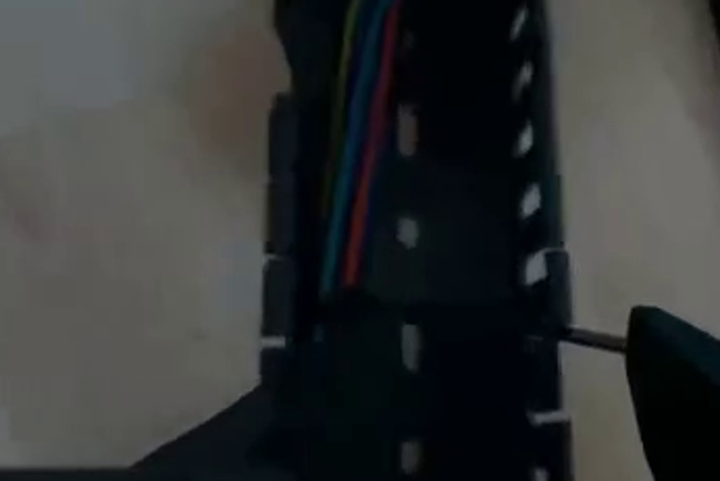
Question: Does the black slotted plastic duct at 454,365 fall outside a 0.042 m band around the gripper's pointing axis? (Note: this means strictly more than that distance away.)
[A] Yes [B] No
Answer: B

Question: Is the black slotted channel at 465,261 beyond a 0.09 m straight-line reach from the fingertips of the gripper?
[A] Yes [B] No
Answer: B

